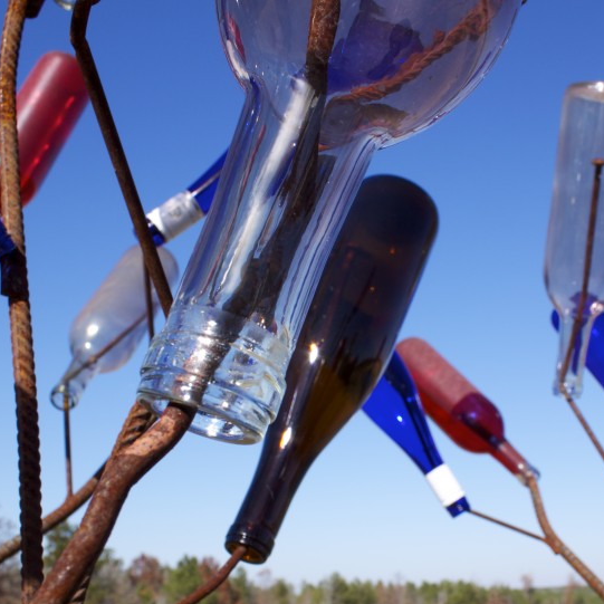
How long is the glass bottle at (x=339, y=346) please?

304 millimeters

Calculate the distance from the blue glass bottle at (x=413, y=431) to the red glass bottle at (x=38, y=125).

542 millimeters

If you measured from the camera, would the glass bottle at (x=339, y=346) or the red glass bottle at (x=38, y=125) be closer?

the glass bottle

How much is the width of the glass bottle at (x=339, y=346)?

64 millimeters

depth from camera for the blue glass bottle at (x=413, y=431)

1338 millimeters

